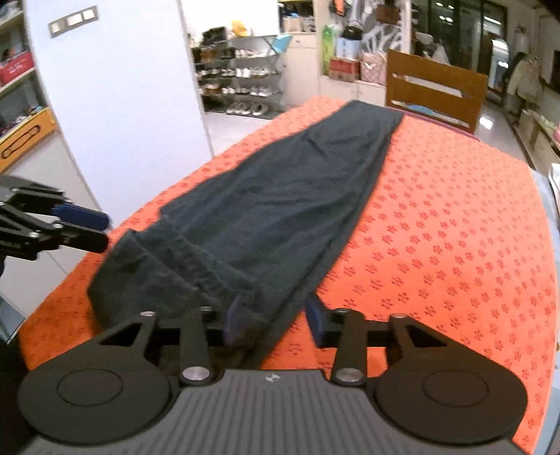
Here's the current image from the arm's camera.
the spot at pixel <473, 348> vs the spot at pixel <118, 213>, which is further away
the spot at pixel <118, 213>
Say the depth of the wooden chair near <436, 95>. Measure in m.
approximately 0.740 meters
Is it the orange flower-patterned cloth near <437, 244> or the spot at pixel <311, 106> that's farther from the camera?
the spot at pixel <311, 106>
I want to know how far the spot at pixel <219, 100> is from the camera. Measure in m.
approximately 2.878 meters
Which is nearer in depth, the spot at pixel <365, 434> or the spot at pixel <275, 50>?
the spot at pixel <365, 434>
